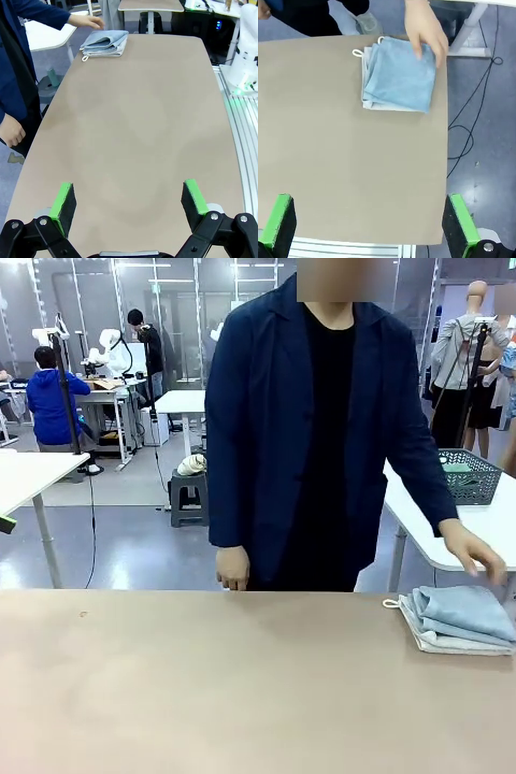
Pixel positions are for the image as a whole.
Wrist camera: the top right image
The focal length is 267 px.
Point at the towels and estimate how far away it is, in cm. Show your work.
Location: (398, 80)
Endpoints: (362, 72), (435, 76)
Size in the image = √((435 - 362)² + (76 - 72)²) = 73 px
Real size ≈ 20.2 cm
Distance from the camera = focal length · real size / size in the image = 267 · 20.2 / 73 = 73.9 cm
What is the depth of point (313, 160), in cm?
74.3
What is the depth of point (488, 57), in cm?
155.5
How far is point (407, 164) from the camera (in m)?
0.712
